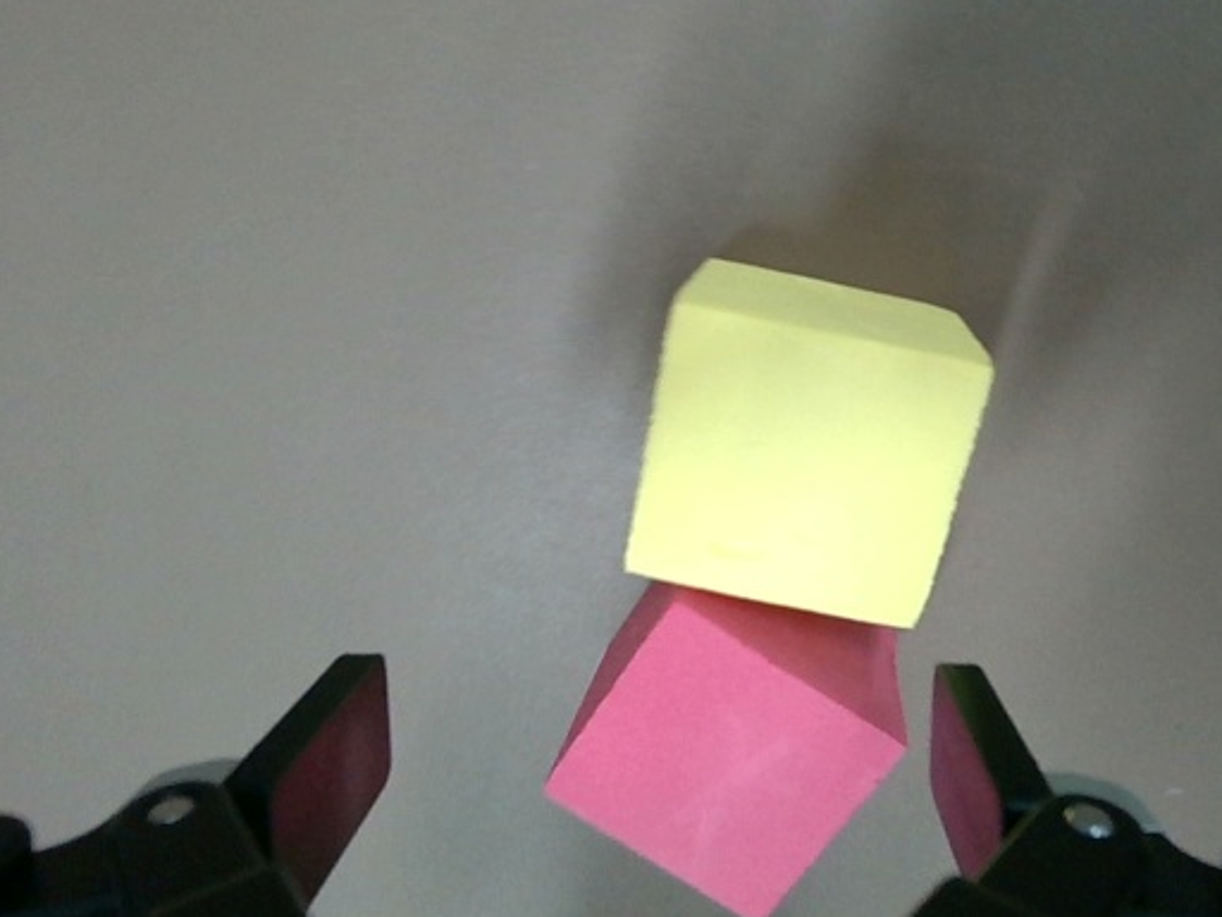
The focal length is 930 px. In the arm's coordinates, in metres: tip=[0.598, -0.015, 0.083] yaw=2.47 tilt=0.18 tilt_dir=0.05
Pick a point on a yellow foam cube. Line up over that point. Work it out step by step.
Yellow foam cube: at (819, 404)
Where the gripper would land: (690, 625)
Offset right in the image ~ 0.027 m
Offset up in the image ~ 0.048 m
Image right, in the arm's axes = (cos(yaw), sin(yaw)) = (cos(2.47), sin(2.47)) = (-0.783, 0.622)
Image up, in the arm's axes = (-sin(yaw), cos(yaw)) = (-0.622, -0.783)
Move = offset right * image right + offset up * image up = 0.027 * (-0.783, 0.622) + 0.048 * (-0.622, -0.783) = (-0.051, -0.021) m
Goal = tip + move = (0.598, -0.015) + (-0.051, -0.021) = (0.547, -0.036) m
Distance to move = sqrt((-0.051)**2 + (-0.021)**2) = 0.055 m
Lined up before moving (within 0.02 m)? 0.055 >= 0.02, so no
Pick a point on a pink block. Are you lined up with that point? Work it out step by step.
Pink block: at (741, 722)
Where the gripper would land: (690, 625)
Offset right in the image ~ 0.010 m
Offset up in the image ~ -0.023 m
Image right, in the arm's axes = (cos(yaw), sin(yaw)) = (cos(2.47), sin(2.47)) = (-0.783, 0.622)
Image up, in the arm's axes = (-sin(yaw), cos(yaw)) = (-0.622, -0.783)
Move = offset right * image right + offset up * image up = 0.010 * (-0.783, 0.622) + (-0.023) * (-0.622, -0.783) = (0.006, 0.024) m
Goal = tip + move = (0.598, -0.015) + (0.006, 0.024) = (0.604, 0.009) m
Distance to move = sqrt(0.006**2 + 0.024**2) = 0.025 m
Lined up (within 0.02 m)? 0.025 >= 0.02, so no
